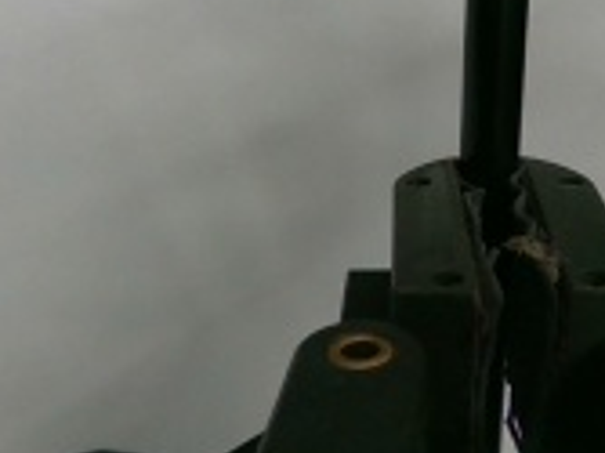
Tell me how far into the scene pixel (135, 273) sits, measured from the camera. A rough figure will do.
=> Looks like 19 centimetres.
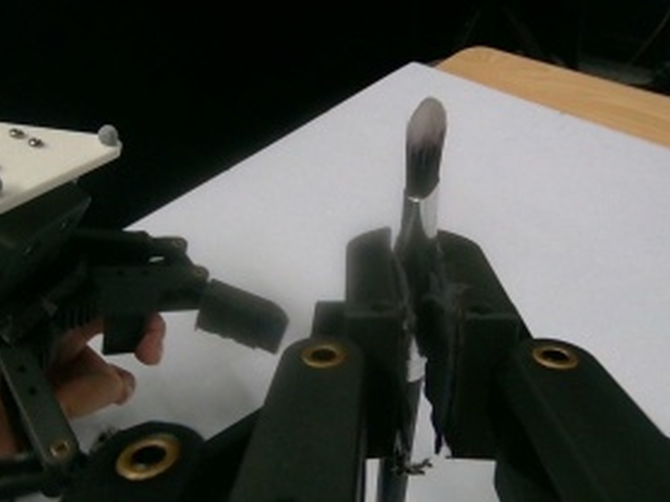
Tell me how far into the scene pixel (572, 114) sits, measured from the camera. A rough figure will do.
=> Looks like 49 centimetres.
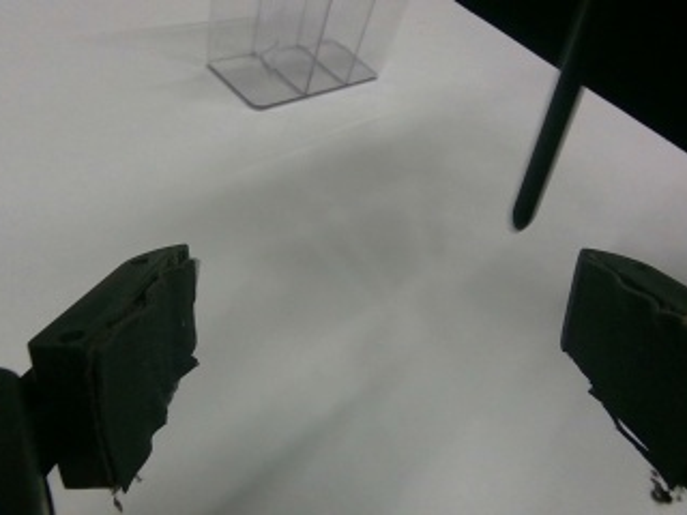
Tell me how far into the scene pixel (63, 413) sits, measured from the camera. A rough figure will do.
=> Looks like 6 centimetres.
